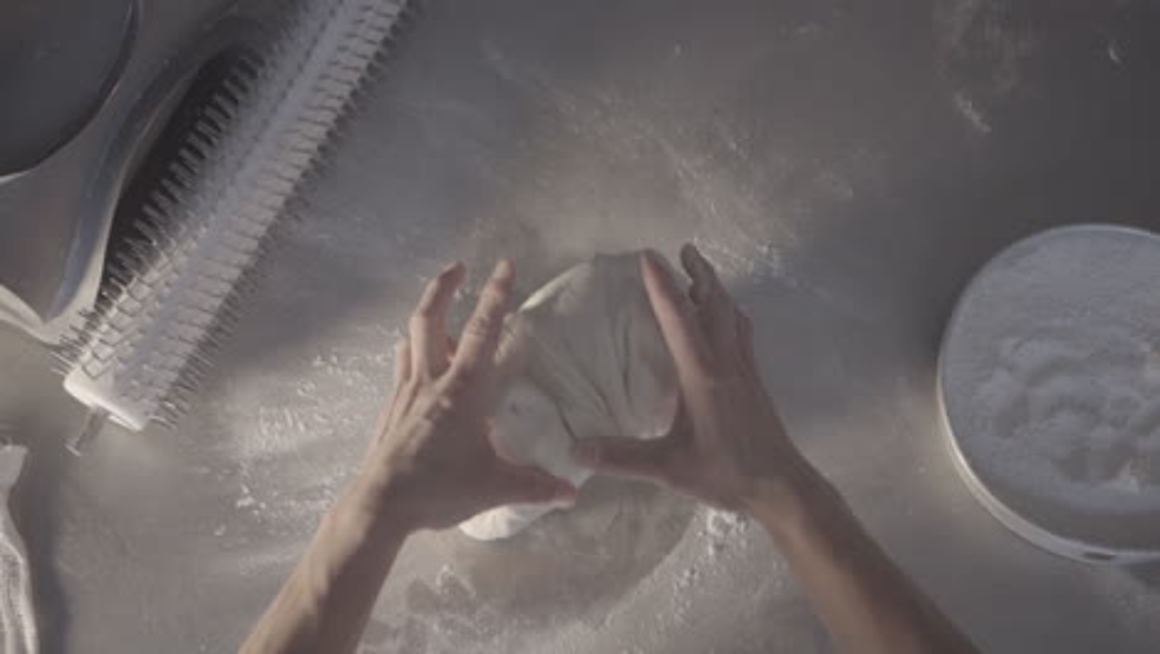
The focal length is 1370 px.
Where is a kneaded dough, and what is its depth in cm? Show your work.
Pixel: (578, 377)
Edges: (496, 538), (638, 253)
Size in pixels = √((638 − 496)² + (538 − 253)²) = 318 px
Actual size ≈ 19.0 cm
Depth = focal length × actual size ÷ size in pixels = 1370 × 19.0 ÷ 318 = 81.9 cm
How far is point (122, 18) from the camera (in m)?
0.816
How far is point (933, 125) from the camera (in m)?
0.909
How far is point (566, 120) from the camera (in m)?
0.916
